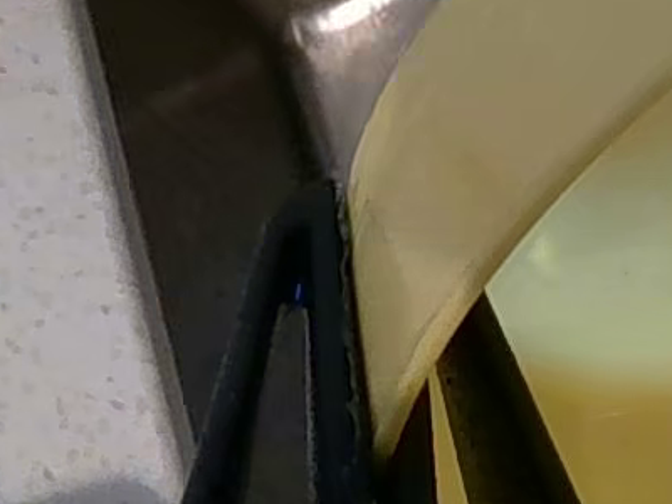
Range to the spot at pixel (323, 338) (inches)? 4.0 inches
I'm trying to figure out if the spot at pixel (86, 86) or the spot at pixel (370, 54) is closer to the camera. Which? The spot at pixel (86, 86)
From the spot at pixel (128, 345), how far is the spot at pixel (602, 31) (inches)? 7.6 inches
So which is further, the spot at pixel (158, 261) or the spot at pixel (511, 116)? The spot at pixel (158, 261)
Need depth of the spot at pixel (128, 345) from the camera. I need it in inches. 10.4 inches
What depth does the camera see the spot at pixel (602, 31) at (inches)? 3.6 inches
